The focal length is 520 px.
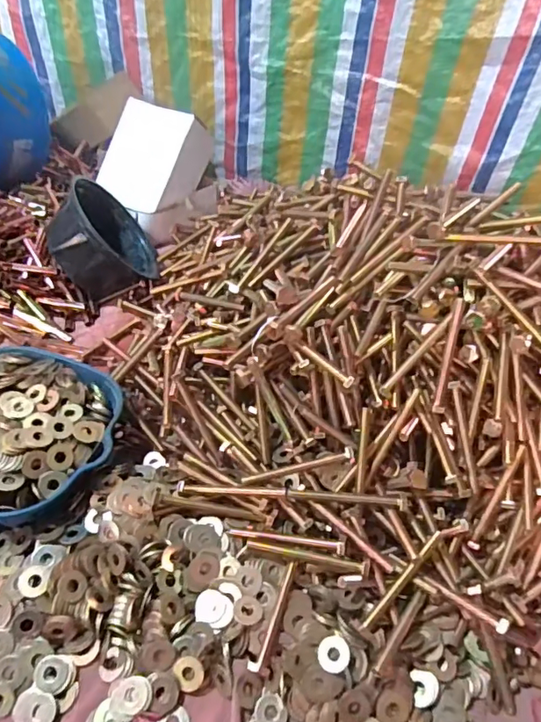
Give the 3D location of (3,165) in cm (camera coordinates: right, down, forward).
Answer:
(-41.1, -30.0, 80.4)

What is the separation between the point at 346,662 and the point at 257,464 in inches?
7.22

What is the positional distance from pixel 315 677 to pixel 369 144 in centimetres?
86.6

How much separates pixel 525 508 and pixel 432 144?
0.703 m

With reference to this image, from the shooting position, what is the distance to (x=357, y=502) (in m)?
0.471

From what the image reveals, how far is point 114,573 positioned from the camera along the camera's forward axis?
17.85 inches

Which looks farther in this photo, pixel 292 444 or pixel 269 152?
pixel 269 152

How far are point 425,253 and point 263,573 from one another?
1.119 ft

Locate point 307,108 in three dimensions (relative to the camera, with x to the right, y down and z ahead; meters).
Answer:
(0.068, -0.459, 0.952)

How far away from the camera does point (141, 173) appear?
0.832 m

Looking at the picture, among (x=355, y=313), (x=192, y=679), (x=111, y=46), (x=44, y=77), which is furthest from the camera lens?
(x=44, y=77)

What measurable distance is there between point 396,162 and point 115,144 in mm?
502

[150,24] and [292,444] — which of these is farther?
[150,24]

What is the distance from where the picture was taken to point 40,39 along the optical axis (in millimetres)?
1029

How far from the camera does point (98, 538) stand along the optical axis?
0.472m

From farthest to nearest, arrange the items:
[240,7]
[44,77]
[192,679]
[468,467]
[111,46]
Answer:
[44,77], [111,46], [240,7], [468,467], [192,679]

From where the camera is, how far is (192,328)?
625 millimetres

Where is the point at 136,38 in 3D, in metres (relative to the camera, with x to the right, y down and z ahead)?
(-0.242, -0.582, 0.945)

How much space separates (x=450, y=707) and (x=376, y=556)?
0.126 m

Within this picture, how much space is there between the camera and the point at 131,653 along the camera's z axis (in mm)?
418

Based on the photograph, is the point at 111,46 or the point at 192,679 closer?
the point at 192,679

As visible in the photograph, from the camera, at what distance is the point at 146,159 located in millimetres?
831

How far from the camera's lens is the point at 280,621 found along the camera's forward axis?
0.427 m
